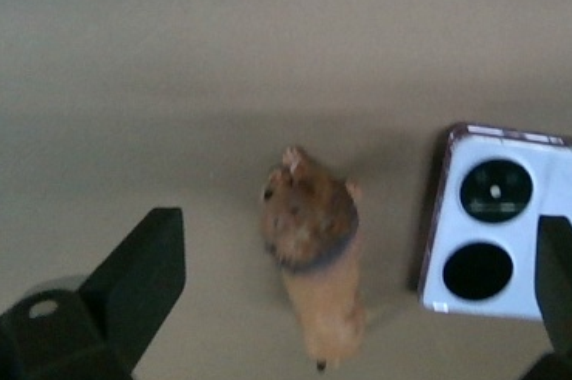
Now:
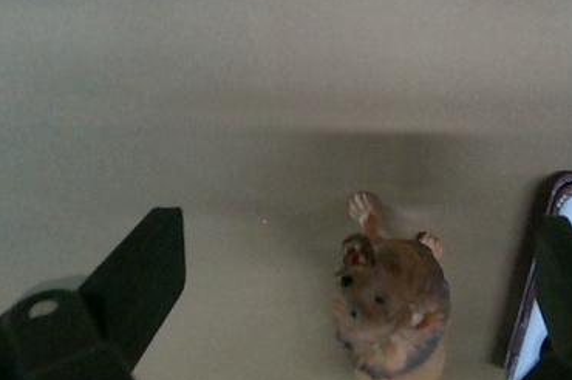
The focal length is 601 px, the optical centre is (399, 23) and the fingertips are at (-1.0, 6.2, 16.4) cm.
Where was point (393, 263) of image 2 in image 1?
[307, 186]
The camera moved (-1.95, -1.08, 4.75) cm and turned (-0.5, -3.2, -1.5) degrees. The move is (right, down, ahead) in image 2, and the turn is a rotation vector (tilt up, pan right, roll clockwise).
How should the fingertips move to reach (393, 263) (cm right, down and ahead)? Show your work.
Match in image 1: (307, 186)
Lens distortion: small
With the camera's turn undone = (307, 186) rotated by (0.5, 3.2, 1.5) degrees = (337, 177)
Parallax in y = 177 - 263 = -86 px
Pixels from centre = 177 - 23 = 154 px
Depth = (focal length * move down - pixels from centre * move ahead) / parallax = (601 * (-1.08) - 154 * 4.75) / (-86) = (-649.08 - 731.5) / (-86) = -1380.58 / (-86) = 16.1 cm
Right of the camera = (x - centre x) * depth / focal length = (393 - 399) * 16.1 / 601 = -0.2 cm
Down from the camera = (y - centre y) * depth / focal length = (263 - 23) * 16.1 / 601 = 6.4 cm
From the fingertips = (right, down, depth) - fingertips = (-0.2, 6.4, 16.1) - (-1.0, 6.2, 16.4) = (0.8, 0.2, -0.3) cm
Would closing now pinch that exact spot? yes
